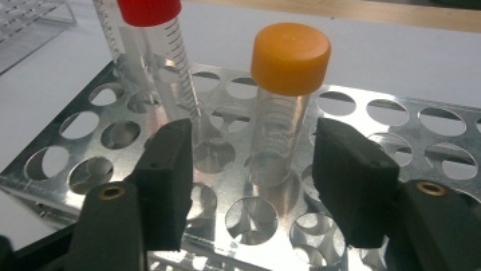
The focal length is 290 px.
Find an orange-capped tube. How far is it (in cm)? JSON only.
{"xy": [291, 47], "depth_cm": 7.6}
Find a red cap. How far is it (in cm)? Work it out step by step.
Pixel: (149, 0)
Opposite edges: (119, 5), (180, 5)
Size in pixels = 180 - 119 = 61 px
Physical size: about 2.0 cm
Distance = focal length * physical size / size in pixels = 290 * 2.0 / 61 = 9.5 cm
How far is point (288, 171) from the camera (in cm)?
11.4
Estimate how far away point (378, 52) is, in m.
0.29
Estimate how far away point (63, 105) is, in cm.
26.5
